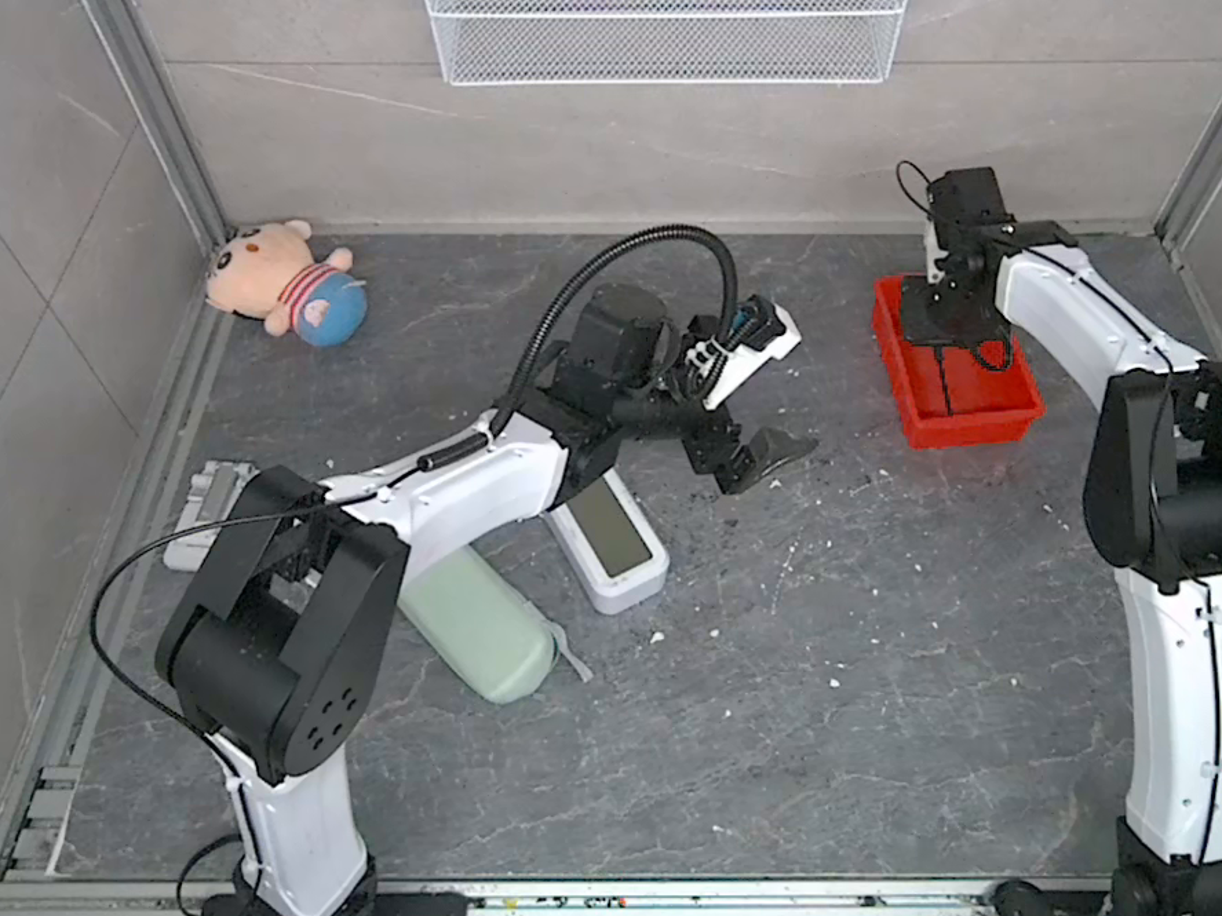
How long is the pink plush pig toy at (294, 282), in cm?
18.4
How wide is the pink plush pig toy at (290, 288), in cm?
12.1
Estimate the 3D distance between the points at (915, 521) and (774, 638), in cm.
18.9
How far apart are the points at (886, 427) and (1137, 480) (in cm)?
44.4
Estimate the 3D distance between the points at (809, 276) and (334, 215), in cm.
59.4
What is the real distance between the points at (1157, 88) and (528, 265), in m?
0.743
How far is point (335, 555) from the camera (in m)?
0.489
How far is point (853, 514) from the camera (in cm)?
98.9
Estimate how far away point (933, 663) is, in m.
0.896
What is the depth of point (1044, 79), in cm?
111.3
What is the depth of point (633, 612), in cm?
92.2
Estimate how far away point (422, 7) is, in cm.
89.2
